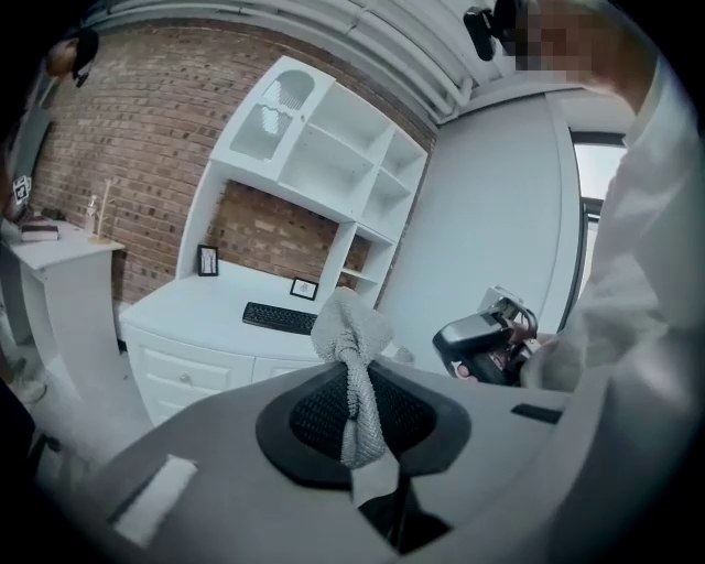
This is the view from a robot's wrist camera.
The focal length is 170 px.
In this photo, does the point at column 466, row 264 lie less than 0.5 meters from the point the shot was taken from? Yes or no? No
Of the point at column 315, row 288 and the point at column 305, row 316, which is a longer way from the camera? The point at column 315, row 288
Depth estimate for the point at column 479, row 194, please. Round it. 0.89 meters
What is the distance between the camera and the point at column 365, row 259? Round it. 1.21 meters
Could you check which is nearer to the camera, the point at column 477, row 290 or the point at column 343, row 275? The point at column 477, row 290
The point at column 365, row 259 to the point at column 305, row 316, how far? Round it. 0.67 meters
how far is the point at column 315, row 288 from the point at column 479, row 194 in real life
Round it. 1.25 meters
